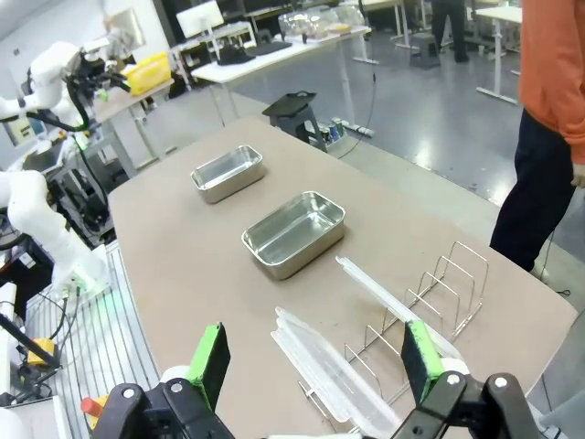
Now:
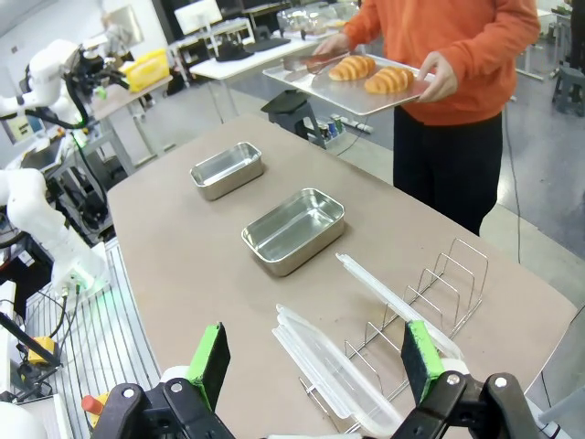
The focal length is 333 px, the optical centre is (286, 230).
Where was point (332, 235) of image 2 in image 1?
[332, 238]
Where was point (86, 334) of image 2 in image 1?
[86, 336]
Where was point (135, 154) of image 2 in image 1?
[137, 156]
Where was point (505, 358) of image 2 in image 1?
[505, 361]
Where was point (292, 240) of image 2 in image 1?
[292, 243]
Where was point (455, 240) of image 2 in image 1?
[455, 243]
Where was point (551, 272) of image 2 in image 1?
[552, 275]
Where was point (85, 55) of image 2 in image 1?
[86, 57]
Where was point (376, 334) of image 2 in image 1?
[375, 337]
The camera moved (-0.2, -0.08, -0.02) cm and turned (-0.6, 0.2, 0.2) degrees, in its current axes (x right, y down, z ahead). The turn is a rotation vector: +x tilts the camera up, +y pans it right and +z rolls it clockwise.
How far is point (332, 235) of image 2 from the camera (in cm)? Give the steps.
Same point in image 1: (332, 238)
Lens distortion: small
Without the rotation = (332, 238) rotated by (0.6, -0.2, -0.2) degrees = (331, 234)
Parallax in x = 331 - 332 = -1 px, too small to triangulate
Depth by eye ≈ 60.3 cm
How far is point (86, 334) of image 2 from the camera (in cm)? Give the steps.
Same point in image 1: (86, 336)
Lens distortion: too large to triangulate
Depth by eye ≈ 83.0 cm
